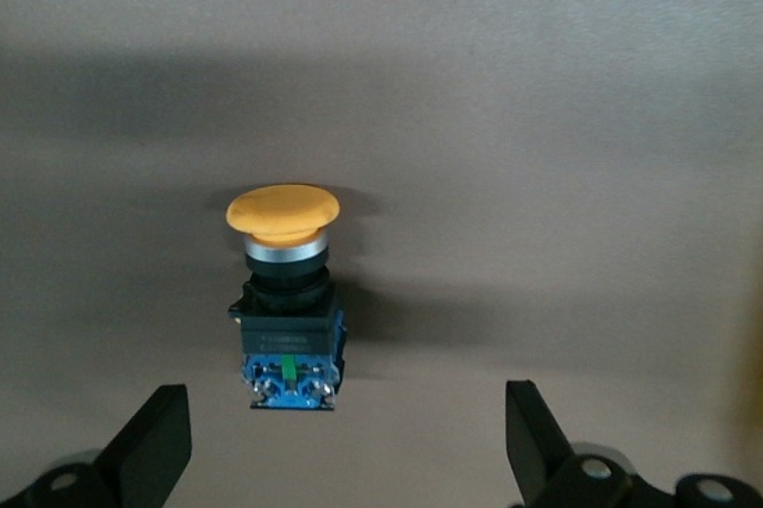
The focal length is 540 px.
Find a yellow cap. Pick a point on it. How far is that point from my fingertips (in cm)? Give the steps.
Where the fingertips would meet: pixel (347, 391), depth ≈ 16.4 cm
Yellow cap: pixel (283, 215), depth ≈ 18.4 cm
Forward = object depth - fingertip depth = 18.4 - 16.4 = 2.0 cm
Right of the fingertips ≈ -2.3 cm
Down from the fingertips ≈ -5.3 cm
Distance = √(forward² + right² + down²) = √(2.0² + (-2.3)² + (-5.3)²) = 6.1 cm
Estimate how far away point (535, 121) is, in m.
0.194
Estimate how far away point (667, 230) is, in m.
0.201
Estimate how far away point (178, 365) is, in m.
0.229
